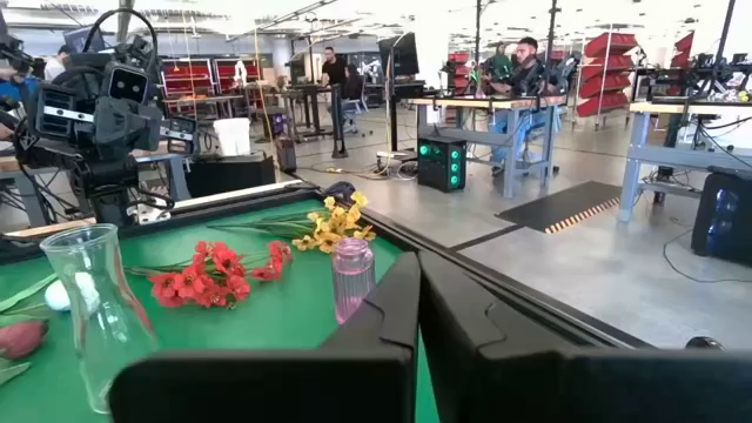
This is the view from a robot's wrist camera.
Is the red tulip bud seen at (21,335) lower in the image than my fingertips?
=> yes
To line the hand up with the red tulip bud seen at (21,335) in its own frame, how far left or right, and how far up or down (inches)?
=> left: 13.7 inches; down: 7.3 inches
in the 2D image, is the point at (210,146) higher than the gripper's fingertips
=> yes
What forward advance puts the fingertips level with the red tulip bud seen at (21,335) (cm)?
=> 20.2 centimetres
